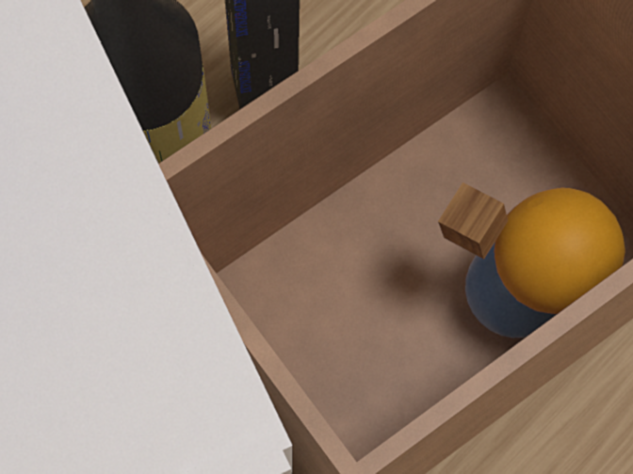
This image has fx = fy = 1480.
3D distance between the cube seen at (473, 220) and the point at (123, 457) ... 42.7 centimeters.
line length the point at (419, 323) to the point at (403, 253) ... 5.0 centimeters.
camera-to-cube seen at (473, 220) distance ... 86.2 centimeters.
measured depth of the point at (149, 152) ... 50.2 centimeters.
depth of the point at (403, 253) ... 100.1 centimeters.
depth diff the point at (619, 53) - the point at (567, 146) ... -15.1 centimeters.
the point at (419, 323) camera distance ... 98.6 centimeters.
